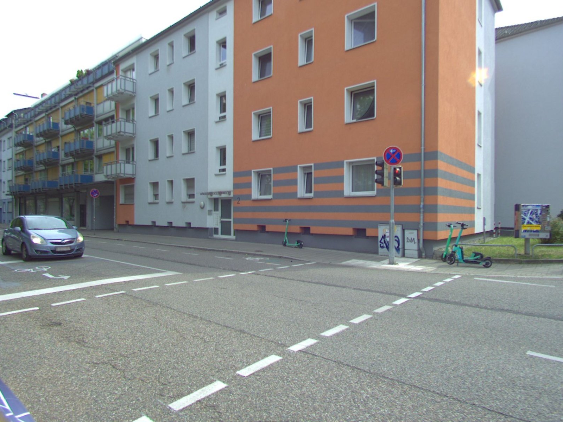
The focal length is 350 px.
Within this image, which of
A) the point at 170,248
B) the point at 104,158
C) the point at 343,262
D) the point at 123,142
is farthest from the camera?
the point at 104,158

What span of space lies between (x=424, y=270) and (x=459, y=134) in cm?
628

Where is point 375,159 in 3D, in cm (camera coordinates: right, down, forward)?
(346, -183, 1306)

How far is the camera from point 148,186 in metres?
22.8

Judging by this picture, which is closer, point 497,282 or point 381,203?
point 497,282

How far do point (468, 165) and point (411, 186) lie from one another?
14.2 ft

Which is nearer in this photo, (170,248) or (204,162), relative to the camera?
(170,248)

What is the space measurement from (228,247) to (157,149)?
1220 centimetres

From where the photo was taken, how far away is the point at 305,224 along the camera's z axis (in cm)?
1469

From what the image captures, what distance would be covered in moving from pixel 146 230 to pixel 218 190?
7904 mm

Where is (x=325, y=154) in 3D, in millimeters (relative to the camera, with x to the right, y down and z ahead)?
(1773, -2182, 14109)

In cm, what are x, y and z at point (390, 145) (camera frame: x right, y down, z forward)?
(381, -224, 1241)

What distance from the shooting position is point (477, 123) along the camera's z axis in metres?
16.0

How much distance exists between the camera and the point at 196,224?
19.4 metres

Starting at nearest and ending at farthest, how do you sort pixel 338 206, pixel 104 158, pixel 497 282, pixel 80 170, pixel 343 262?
pixel 497 282, pixel 343 262, pixel 338 206, pixel 104 158, pixel 80 170

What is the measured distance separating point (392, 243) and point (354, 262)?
1.70 meters

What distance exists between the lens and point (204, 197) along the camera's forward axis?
18964 mm

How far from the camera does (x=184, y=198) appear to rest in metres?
20.5

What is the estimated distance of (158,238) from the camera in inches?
846

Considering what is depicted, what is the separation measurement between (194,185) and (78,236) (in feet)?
28.2

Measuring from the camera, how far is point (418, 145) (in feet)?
38.7

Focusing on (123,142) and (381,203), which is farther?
(123,142)

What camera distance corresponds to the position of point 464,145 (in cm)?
1397
